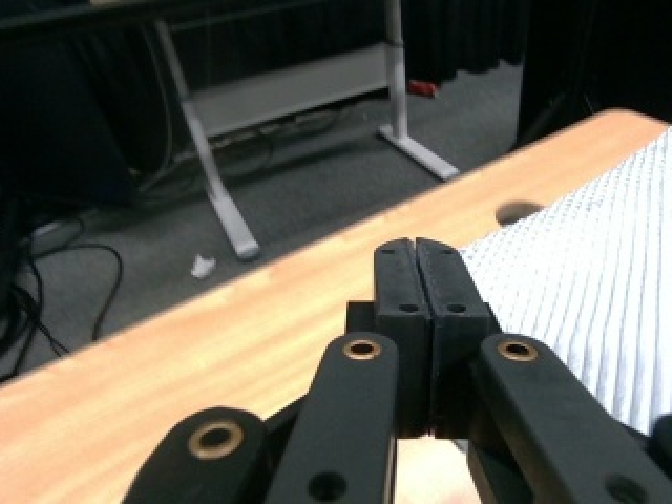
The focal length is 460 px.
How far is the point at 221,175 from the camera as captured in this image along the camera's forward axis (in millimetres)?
1785

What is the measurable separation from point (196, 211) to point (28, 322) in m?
0.589

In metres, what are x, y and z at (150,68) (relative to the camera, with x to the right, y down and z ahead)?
(-0.648, -0.644, 1.638)

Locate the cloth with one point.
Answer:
(658, 284)

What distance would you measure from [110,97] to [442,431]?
1.844 m

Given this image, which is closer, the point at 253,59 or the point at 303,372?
the point at 303,372

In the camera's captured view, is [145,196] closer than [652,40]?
No

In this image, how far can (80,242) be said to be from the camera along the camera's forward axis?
1.571 m

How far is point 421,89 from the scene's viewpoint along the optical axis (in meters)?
2.132

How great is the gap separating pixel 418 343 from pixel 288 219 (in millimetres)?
1452

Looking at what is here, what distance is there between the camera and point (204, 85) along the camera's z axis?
65.74 inches

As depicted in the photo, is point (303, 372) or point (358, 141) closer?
point (303, 372)

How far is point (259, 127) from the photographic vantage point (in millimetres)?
1964

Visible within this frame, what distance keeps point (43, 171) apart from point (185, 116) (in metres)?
0.495

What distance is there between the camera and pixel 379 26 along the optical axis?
191.1 centimetres

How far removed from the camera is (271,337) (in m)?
0.341

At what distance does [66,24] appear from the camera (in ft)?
2.441

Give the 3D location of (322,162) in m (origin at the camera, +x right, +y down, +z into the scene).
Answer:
(-0.050, -0.345, 1.773)
